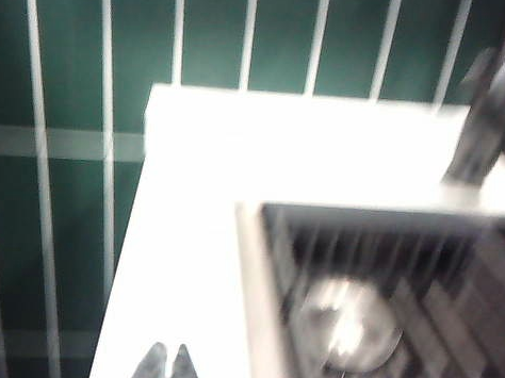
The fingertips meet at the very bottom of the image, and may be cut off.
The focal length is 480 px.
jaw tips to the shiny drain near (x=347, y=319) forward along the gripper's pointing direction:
9.0 inches
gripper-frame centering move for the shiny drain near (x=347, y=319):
Right: 4.5 inches, down: 8.9 inches
